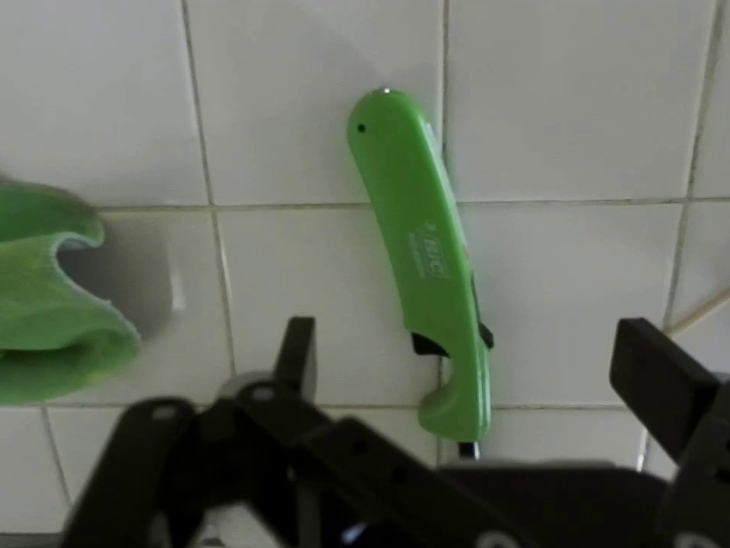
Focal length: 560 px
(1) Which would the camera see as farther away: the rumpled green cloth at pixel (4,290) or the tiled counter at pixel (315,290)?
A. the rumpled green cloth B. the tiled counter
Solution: B.
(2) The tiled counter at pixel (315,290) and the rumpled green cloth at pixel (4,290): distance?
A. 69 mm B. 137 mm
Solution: B.
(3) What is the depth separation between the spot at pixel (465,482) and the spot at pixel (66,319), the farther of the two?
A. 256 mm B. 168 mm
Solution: B.
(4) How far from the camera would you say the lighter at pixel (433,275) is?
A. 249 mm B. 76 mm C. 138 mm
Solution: A.
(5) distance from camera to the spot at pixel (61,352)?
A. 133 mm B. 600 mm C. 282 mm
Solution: C.
